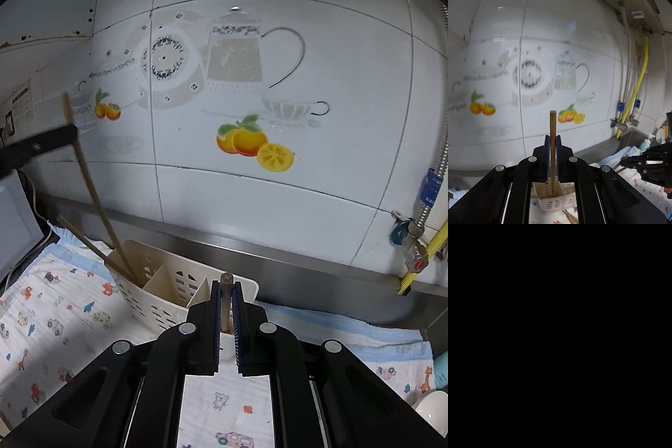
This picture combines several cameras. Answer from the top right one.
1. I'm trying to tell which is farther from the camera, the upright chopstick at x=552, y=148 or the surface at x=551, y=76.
The surface at x=551, y=76 is the farther one.
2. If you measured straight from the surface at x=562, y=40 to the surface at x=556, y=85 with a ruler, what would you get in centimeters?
~12.2 centimetres
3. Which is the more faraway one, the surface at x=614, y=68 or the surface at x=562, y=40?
The surface at x=614, y=68 is the farther one.
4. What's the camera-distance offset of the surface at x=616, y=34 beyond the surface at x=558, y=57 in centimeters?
Around 6.2 centimetres deeper.
